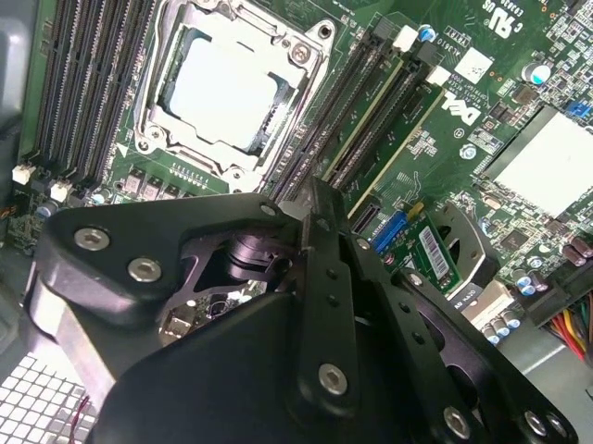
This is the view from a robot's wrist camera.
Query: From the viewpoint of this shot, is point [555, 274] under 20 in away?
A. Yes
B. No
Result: A
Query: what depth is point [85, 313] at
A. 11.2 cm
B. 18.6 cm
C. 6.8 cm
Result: C
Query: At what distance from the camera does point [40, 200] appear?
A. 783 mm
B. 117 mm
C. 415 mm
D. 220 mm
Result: D
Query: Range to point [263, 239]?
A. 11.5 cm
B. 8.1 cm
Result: A
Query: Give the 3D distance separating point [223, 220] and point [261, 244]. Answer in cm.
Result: 1.7 cm.
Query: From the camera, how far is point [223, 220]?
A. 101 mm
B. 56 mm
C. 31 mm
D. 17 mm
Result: A
